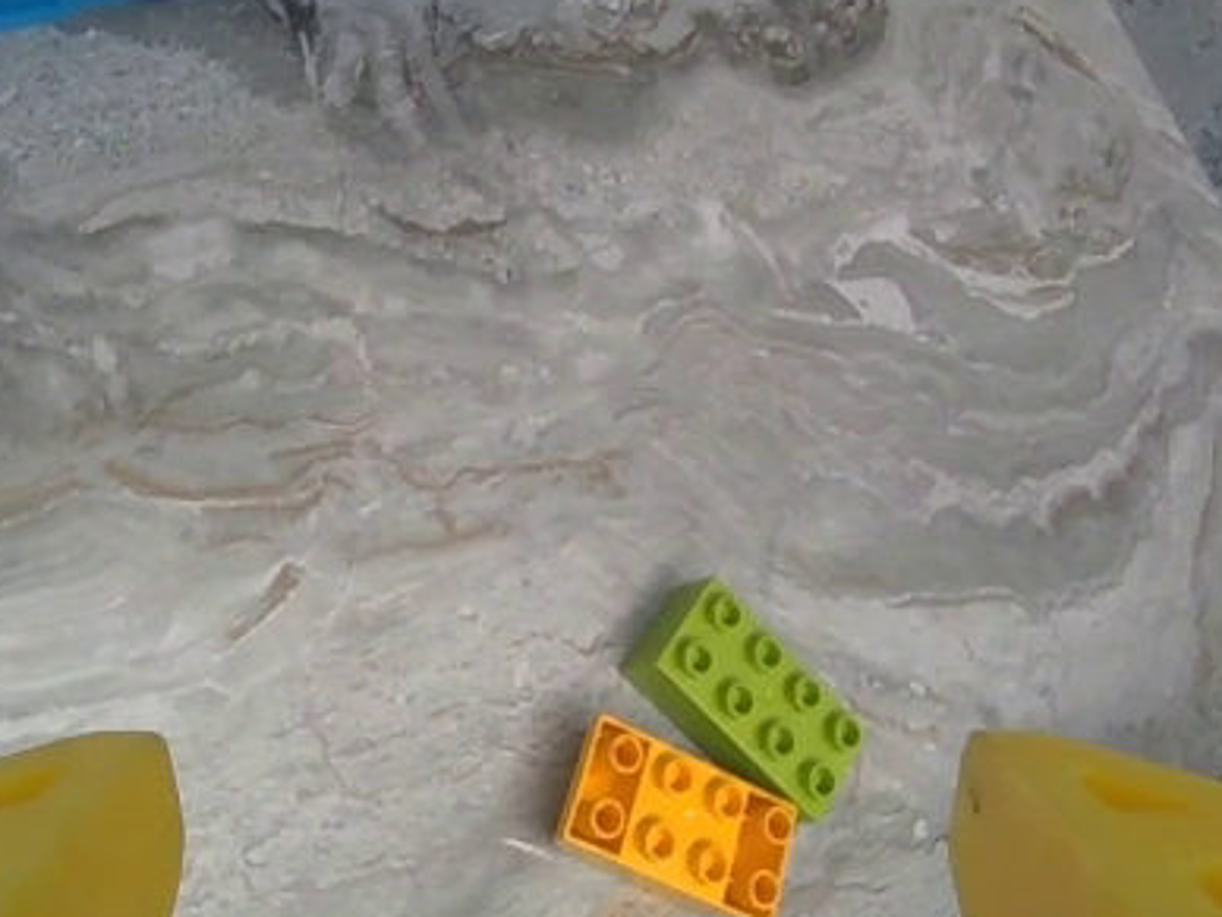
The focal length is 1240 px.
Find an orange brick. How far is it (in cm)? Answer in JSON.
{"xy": [685, 817], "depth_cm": 30.9}
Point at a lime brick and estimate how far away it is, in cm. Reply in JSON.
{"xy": [748, 694], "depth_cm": 32.6}
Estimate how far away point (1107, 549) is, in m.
0.441
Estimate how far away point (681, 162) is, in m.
0.408
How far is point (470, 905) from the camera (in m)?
0.296
